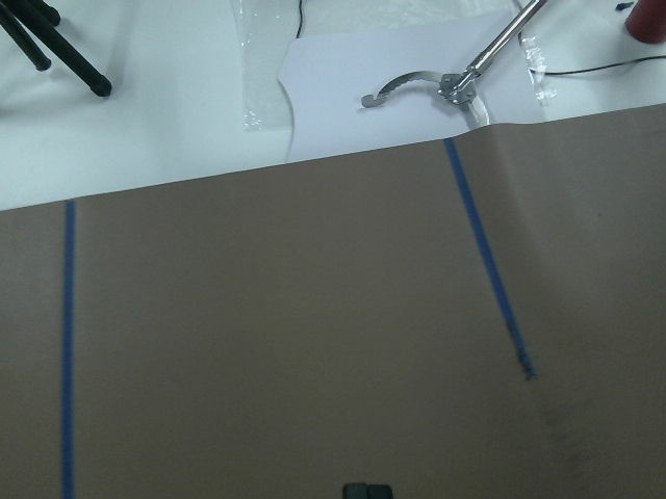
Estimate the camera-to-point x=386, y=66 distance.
68.7 centimetres
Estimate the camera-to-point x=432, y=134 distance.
64.1 centimetres
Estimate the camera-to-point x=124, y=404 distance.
42.5 centimetres
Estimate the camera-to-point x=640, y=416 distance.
40.5 centimetres
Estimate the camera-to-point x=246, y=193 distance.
50.0 centimetres
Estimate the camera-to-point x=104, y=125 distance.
70.2 centimetres
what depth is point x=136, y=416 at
42.1 centimetres
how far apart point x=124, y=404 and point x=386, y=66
54.3 centimetres
